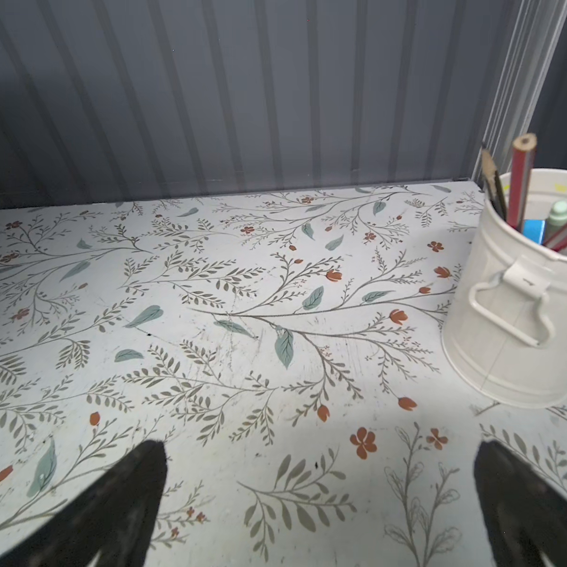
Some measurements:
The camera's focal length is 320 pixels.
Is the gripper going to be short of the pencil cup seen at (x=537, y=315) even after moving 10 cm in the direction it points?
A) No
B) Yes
A)
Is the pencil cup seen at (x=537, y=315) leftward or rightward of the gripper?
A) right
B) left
A)
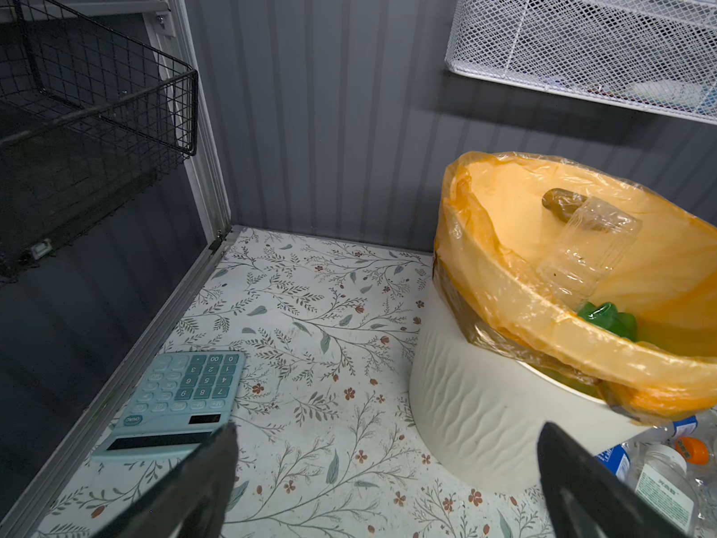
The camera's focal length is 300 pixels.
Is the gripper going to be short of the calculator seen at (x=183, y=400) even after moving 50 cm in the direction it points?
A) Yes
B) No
B)
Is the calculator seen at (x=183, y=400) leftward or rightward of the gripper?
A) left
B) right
A)
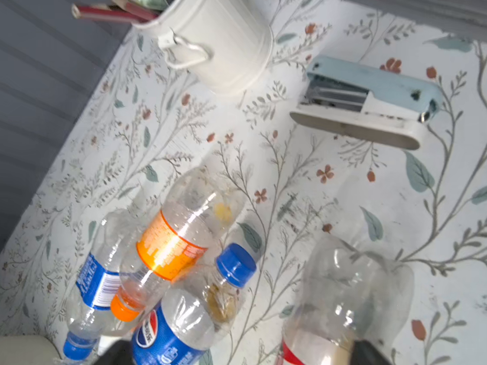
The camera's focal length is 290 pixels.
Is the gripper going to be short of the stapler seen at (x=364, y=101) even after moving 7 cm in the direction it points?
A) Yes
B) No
A)
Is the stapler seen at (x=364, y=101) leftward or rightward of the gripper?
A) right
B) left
A)
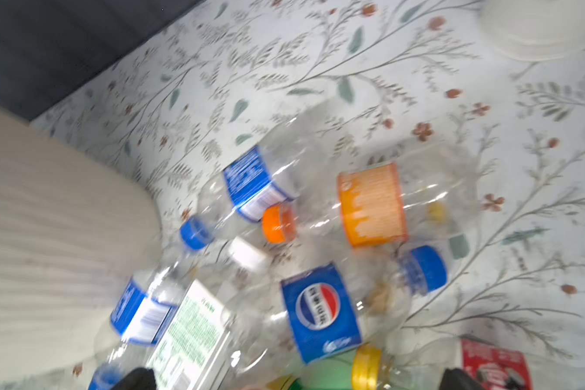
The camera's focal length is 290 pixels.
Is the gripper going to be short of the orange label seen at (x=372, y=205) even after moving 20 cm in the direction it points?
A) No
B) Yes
A)
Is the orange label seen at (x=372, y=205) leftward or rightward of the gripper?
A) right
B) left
A)
